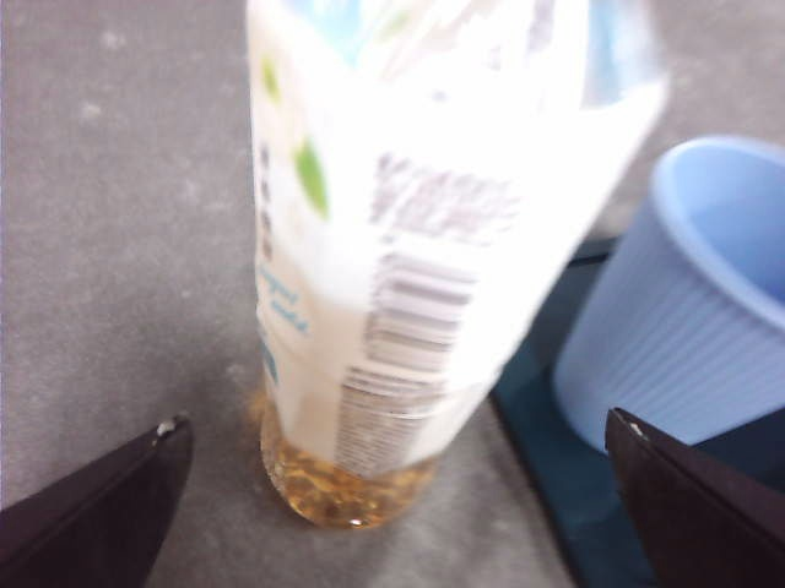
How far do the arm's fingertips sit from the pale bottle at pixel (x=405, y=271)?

It measures 5.1 centimeters.

